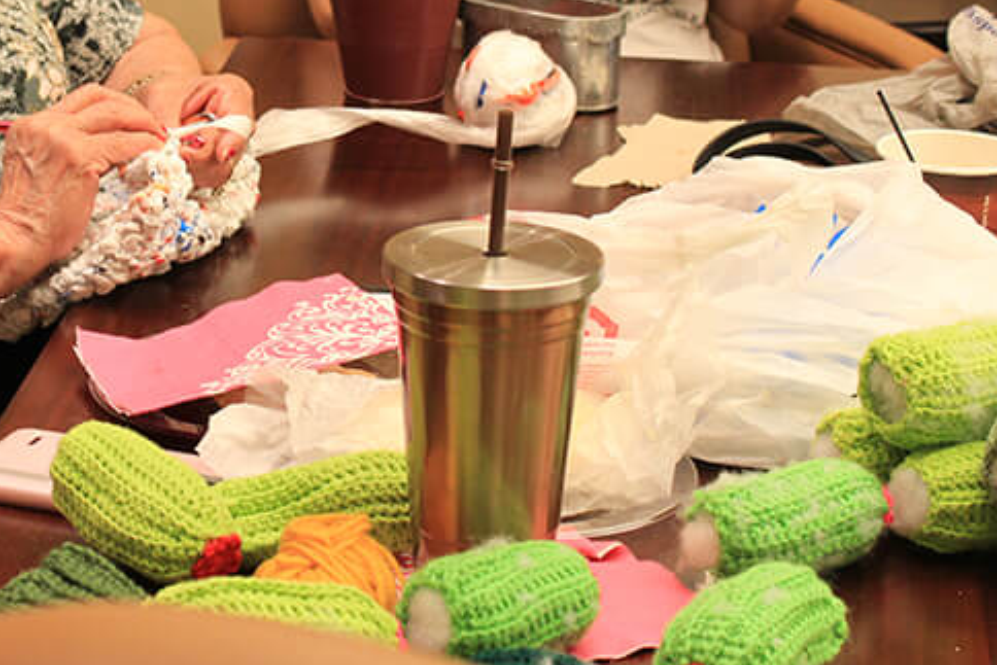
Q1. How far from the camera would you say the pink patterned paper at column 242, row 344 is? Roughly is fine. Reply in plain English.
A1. About 1.9 metres.

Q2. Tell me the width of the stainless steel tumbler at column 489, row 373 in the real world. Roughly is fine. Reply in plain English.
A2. 0.1 metres, roughly.

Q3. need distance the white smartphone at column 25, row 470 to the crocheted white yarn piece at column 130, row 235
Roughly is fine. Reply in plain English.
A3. Approximately 0.3 metres.

